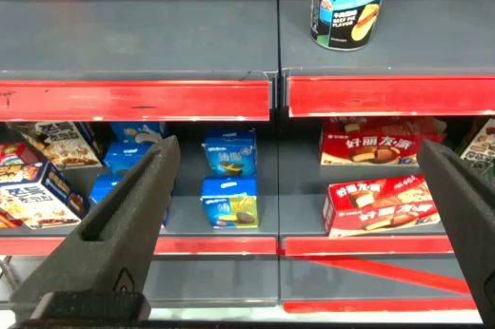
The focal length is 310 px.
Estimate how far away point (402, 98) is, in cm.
33.6
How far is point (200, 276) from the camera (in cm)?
89.5
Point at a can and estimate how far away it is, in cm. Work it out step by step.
Position in the image: (349, 14)
Edge pixels: (311, 19), (376, 19)
Apparent size = 376 - 311 = 65 px
Physical size ≈ 6.8 cm
Depth = focal length × physical size / apparent size = 310 × 6.8 / 65 = 32.4 cm
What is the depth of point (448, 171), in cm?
10.2
